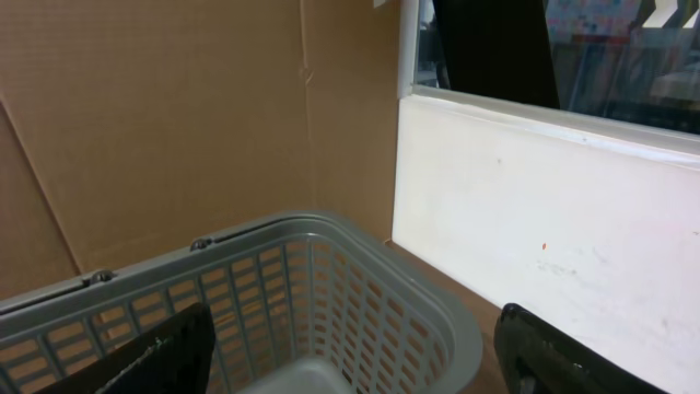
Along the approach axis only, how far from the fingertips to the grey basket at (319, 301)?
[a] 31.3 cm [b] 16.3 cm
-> a
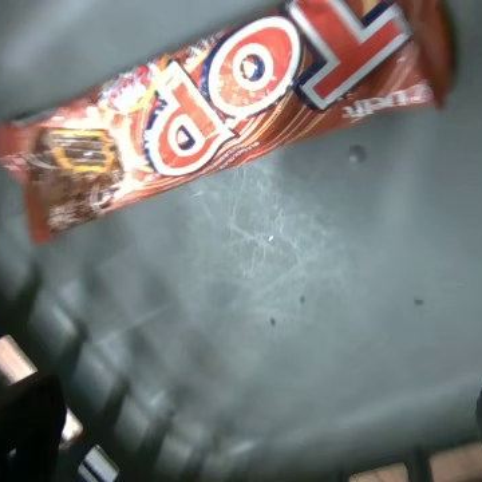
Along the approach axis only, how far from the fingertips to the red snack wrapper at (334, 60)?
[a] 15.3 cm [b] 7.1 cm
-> b
